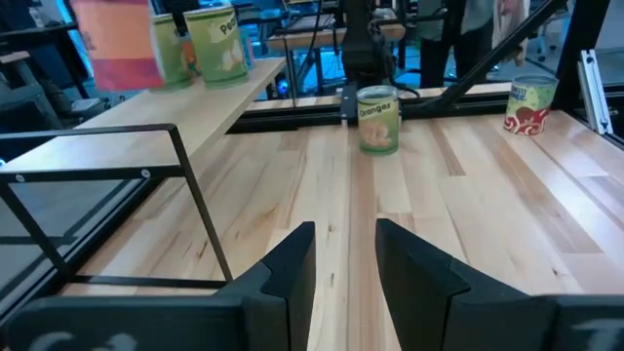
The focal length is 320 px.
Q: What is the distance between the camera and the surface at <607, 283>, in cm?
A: Around 28.5 centimeters.
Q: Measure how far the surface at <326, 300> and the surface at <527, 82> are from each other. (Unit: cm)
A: That's roughly 47.6 centimeters.
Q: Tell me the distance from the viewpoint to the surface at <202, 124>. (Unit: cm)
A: Close to 32.5 centimeters.
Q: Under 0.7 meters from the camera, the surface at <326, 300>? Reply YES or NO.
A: YES
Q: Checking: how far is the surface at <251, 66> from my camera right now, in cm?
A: The camera is 52.0 centimeters from the surface at <251, 66>.
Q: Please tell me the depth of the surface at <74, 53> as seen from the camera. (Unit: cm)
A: 338.1 centimeters or so.
